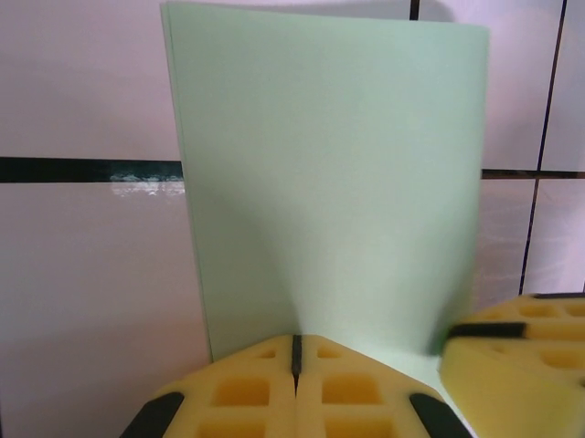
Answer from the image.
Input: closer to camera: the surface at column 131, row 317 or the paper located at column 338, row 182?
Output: The surface at column 131, row 317.
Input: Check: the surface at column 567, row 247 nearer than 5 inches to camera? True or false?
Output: False.
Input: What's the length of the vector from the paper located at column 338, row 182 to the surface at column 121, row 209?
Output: Approx. 2.1 inches.
